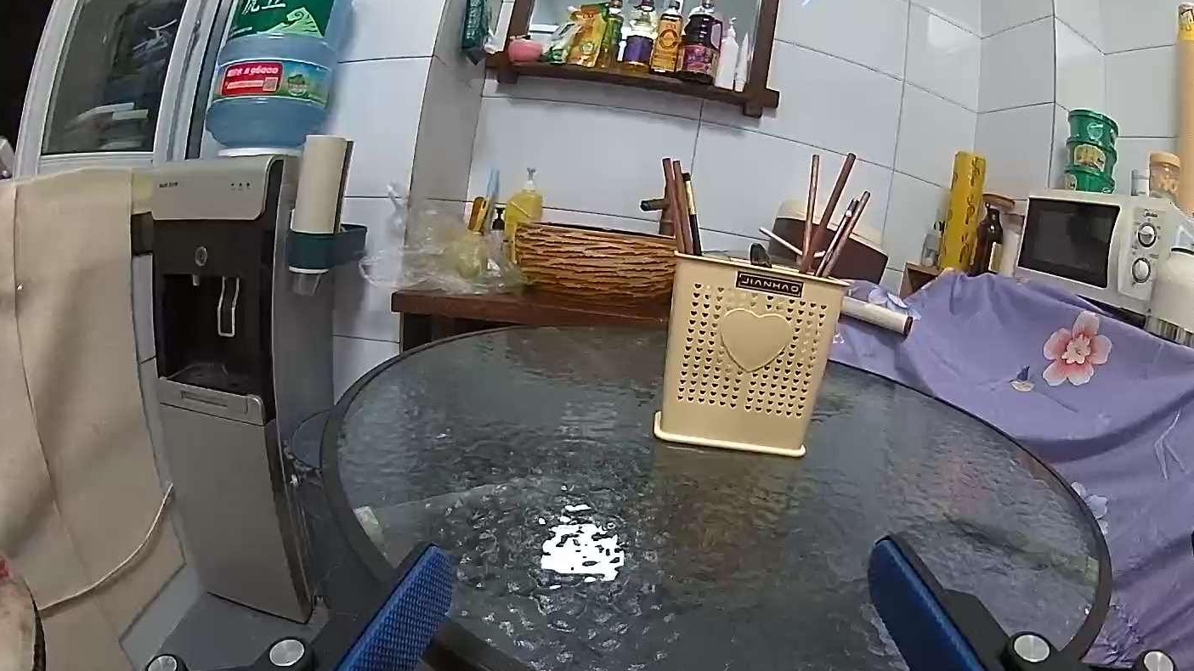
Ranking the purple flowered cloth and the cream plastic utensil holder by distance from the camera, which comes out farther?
The purple flowered cloth.

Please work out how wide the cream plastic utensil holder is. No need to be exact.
About 0.13m.

